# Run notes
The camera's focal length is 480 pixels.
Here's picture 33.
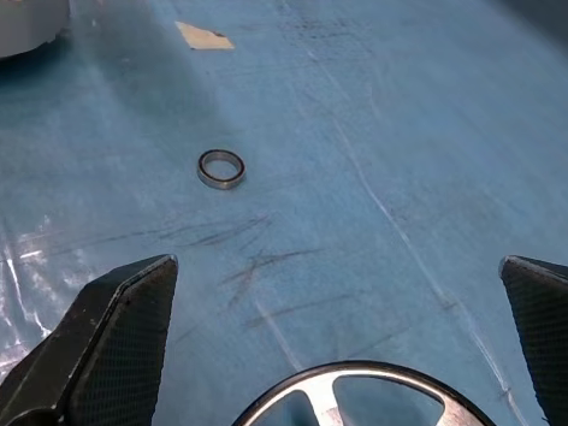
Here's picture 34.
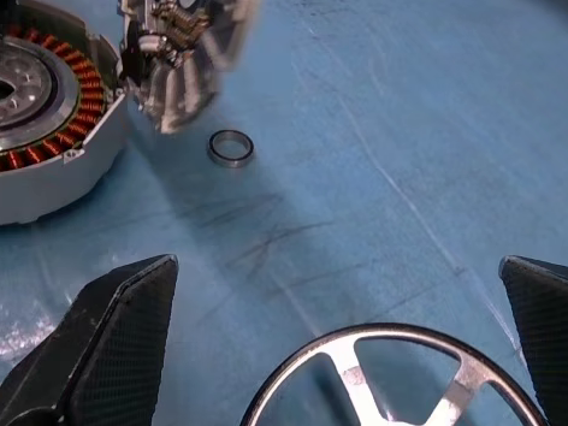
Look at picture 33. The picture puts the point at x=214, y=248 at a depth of 17.9 cm.
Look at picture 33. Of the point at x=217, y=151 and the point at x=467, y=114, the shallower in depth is the point at x=217, y=151.
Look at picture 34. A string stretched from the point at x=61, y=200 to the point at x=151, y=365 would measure 9.8 cm.
